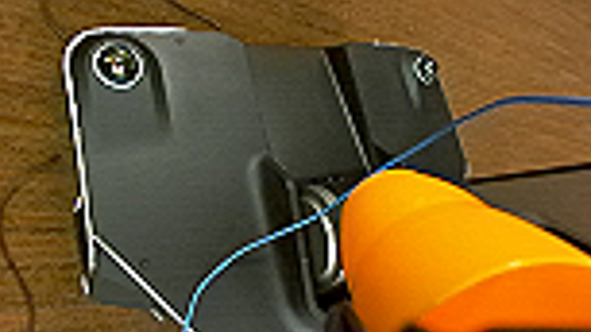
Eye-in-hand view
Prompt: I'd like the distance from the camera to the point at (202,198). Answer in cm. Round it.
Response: 42 cm

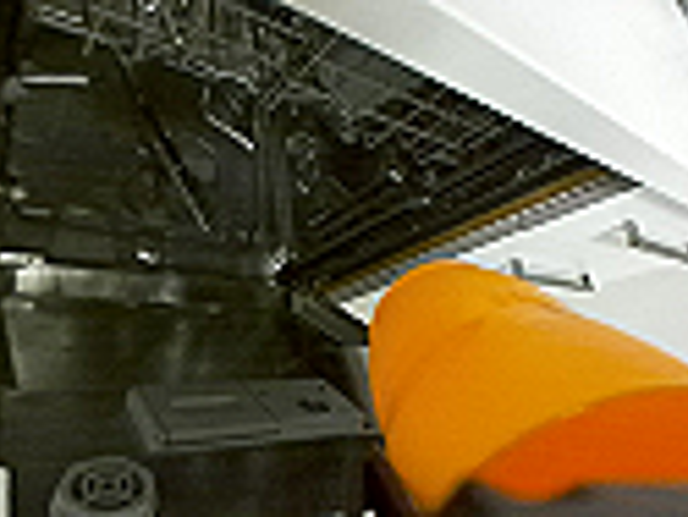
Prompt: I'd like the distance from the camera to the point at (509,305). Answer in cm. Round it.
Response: 14 cm

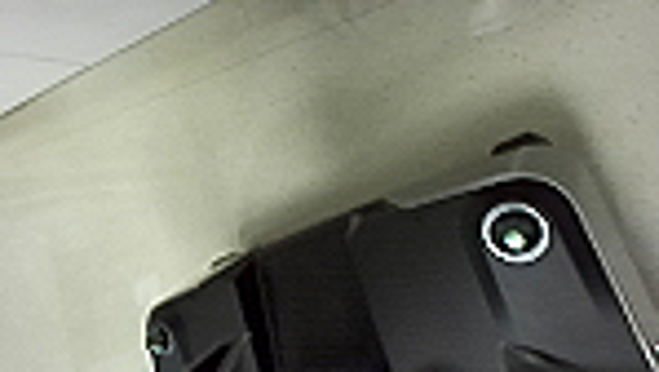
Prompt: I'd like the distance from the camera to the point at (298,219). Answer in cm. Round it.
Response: 82 cm

